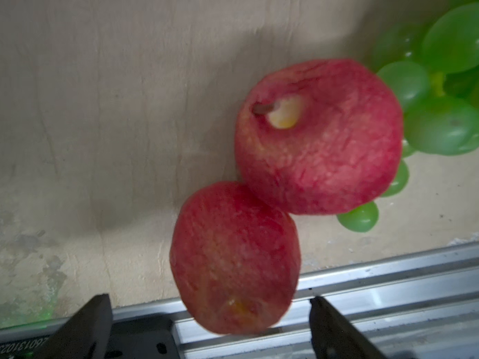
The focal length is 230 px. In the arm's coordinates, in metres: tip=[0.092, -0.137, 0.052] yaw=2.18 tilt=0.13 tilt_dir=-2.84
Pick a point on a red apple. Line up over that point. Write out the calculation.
Red apple: pixel (233, 261)
Where the gripper would land: (206, 311)
Offset right in the image ≈ 0.011 m
Offset up in the image ≈ 0.026 m
Image right, in the arm's axes = (cos(yaw), sin(yaw)) = (cos(2.18), sin(2.18)) = (-0.572, 0.820)
Image up, in the arm's axes = (-sin(yaw), cos(yaw)) = (-0.820, -0.572)
Move = offset right × image right + offset up × image up = 0.011 × (-0.572, 0.820) + 0.026 × (-0.820, -0.572) = (-0.028, -0.006) m
Target = tip + move = (0.092, -0.137) + (-0.028, -0.006) = (0.064, -0.143) m
Length of the move = √((-0.028)² + (-0.006)²) = 0.029 m
Lined up already (within 0.02 m)? 0.029 ≥ 0.02, so no
